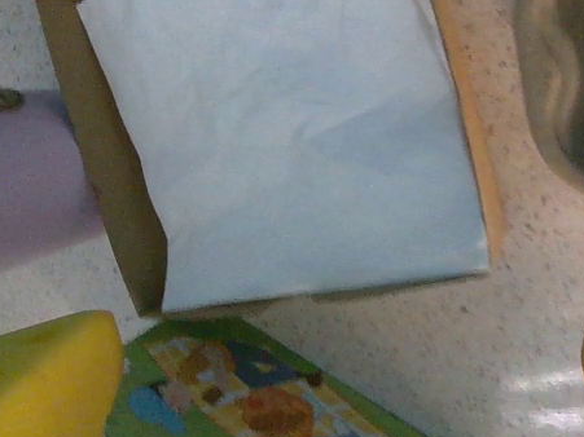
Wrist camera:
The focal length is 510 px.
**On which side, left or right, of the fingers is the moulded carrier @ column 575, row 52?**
Right!

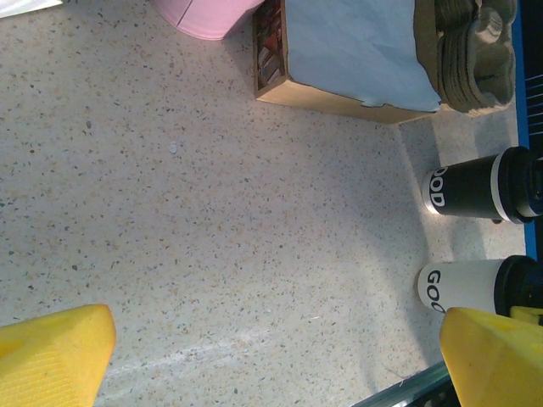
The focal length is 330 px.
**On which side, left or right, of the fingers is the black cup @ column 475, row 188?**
Right!

